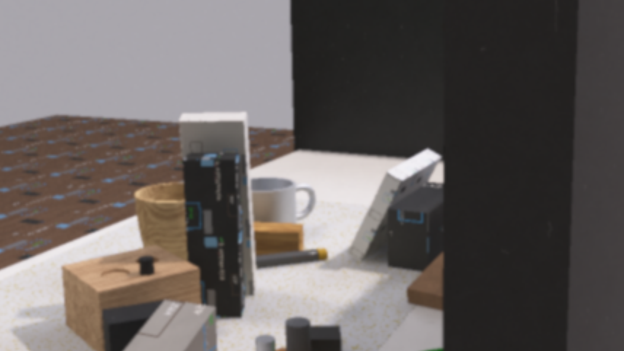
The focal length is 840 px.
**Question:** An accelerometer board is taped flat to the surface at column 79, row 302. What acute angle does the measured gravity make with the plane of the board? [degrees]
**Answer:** 0

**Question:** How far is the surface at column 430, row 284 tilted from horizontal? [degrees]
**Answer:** 11

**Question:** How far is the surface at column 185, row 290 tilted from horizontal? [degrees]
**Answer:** 90

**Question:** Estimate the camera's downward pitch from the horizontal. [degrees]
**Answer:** 13

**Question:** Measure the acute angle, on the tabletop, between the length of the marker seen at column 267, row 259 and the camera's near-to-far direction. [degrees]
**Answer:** 71

